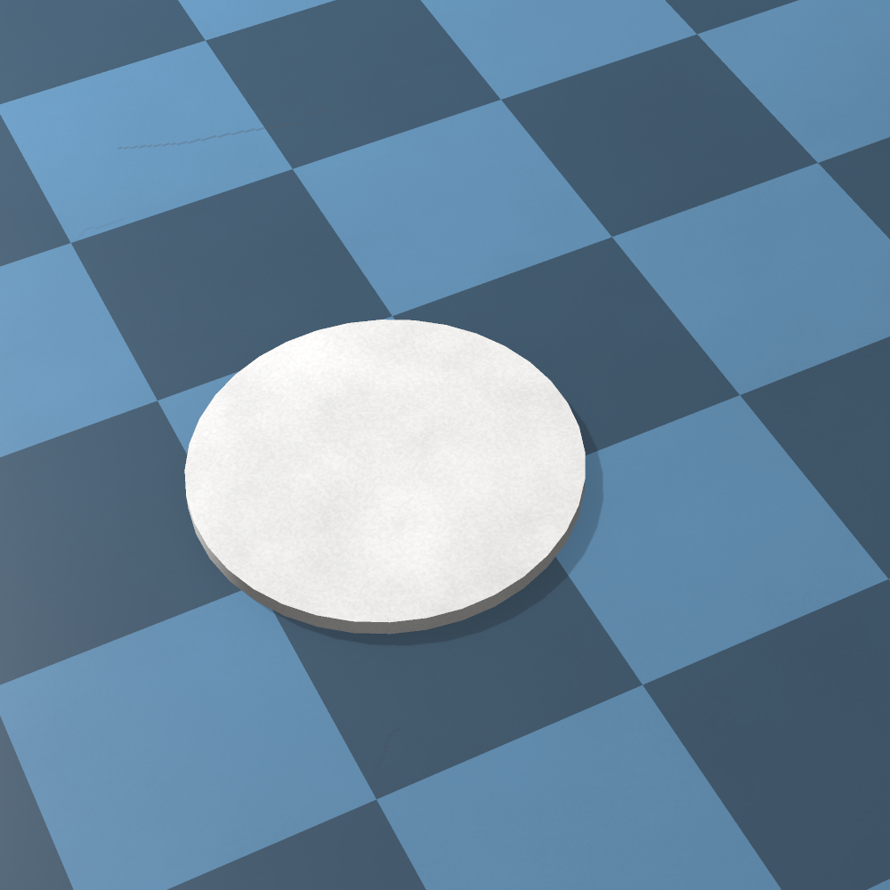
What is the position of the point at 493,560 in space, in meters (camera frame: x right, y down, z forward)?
(0.010, 0.024, 0.438)

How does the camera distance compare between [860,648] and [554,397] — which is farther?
[554,397]

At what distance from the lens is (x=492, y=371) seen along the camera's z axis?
474 mm

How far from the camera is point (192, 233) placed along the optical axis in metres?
0.513

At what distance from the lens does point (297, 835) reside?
400mm

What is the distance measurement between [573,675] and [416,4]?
22.7cm

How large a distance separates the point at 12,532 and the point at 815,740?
175 mm

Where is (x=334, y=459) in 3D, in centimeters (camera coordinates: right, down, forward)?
(-2.4, 0.3, 45.7)

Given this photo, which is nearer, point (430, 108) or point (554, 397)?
point (554, 397)

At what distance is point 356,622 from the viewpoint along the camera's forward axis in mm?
428

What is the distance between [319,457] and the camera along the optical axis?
0.458 meters

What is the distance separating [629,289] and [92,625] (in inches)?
5.99

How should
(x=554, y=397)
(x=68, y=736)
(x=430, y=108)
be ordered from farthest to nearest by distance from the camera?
(x=430, y=108), (x=554, y=397), (x=68, y=736)

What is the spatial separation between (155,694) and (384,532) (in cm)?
6.0

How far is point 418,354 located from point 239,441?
0.047 meters

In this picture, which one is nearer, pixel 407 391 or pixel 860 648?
pixel 860 648

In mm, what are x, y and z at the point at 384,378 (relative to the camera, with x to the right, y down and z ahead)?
(-14, -15, 473)

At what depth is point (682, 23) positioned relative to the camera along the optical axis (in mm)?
564

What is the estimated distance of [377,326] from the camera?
484 mm

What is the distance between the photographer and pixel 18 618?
43.5cm

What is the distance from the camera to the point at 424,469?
0.455 m

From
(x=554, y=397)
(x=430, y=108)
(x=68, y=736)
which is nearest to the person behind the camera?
(x=68, y=736)

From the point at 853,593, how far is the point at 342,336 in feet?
0.430
